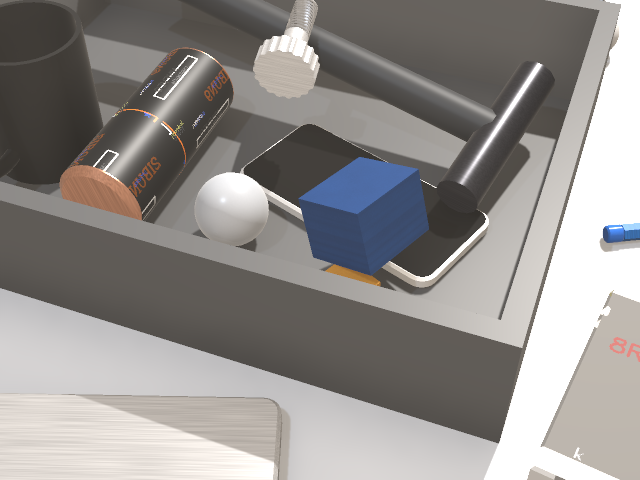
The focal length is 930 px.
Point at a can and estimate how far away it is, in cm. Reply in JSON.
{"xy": [151, 136], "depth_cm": 54.0}
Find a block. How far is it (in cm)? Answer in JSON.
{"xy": [365, 214], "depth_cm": 46.6}
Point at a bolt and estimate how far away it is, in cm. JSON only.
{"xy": [290, 55], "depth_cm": 54.1}
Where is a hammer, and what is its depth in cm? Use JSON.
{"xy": [415, 96], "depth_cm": 57.0}
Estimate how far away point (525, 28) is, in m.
0.620
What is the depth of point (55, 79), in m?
0.538
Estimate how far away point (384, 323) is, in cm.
42.2
